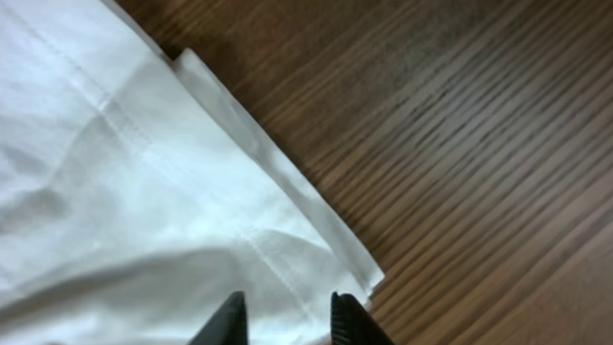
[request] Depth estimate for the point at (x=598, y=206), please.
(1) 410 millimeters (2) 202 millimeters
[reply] 2
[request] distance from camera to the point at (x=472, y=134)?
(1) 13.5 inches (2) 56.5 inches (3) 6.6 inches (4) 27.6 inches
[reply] 3
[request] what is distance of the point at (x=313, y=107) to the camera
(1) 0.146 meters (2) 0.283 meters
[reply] 1
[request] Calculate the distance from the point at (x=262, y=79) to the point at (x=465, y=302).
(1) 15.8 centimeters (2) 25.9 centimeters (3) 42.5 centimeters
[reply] 1
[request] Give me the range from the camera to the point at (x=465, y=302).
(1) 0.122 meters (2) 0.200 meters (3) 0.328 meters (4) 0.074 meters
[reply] 2
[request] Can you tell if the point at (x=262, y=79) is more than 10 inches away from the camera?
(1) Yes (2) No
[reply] 2
